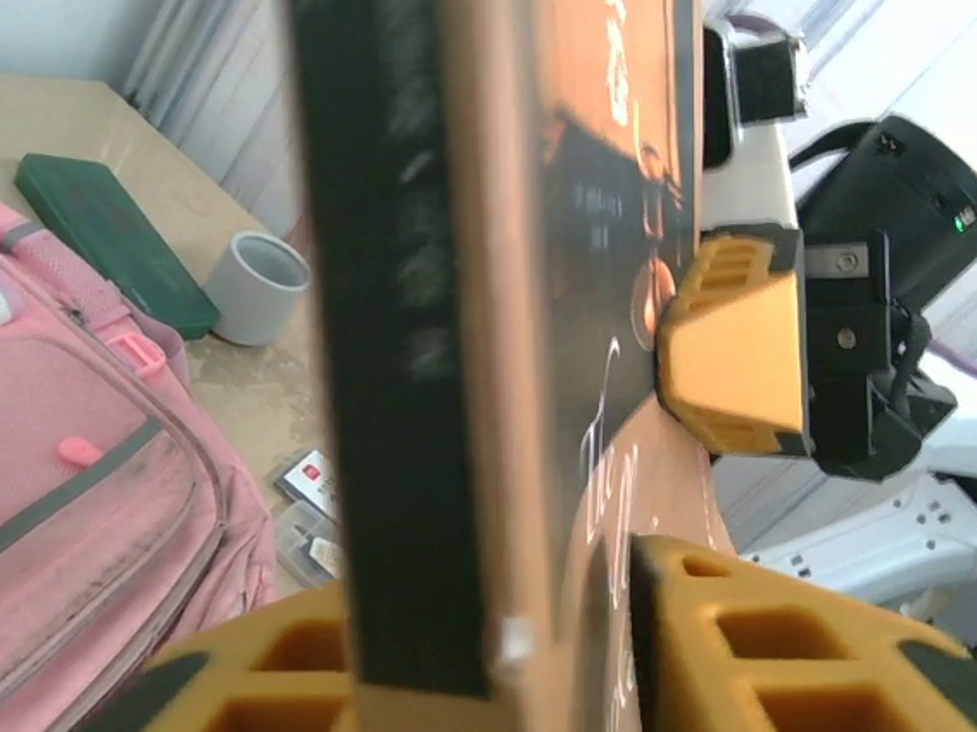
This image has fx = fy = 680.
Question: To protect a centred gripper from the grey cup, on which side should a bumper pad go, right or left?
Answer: left

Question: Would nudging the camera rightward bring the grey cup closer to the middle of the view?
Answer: no

